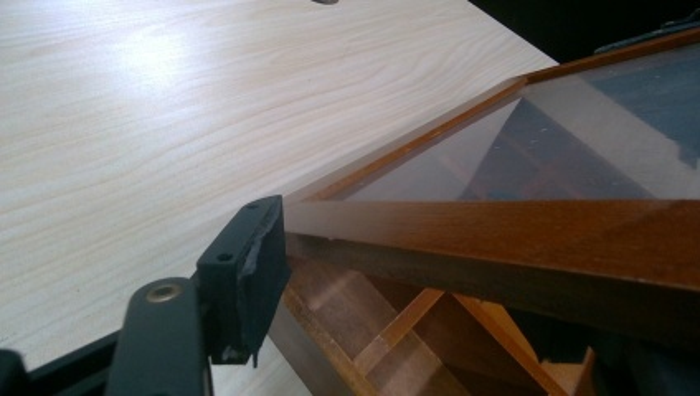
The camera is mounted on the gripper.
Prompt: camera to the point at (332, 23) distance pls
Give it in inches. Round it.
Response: 15 in

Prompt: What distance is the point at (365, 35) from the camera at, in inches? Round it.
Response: 16 in

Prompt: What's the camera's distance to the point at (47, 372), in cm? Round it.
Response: 6 cm

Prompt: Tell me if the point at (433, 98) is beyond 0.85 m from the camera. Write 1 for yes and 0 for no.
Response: 0

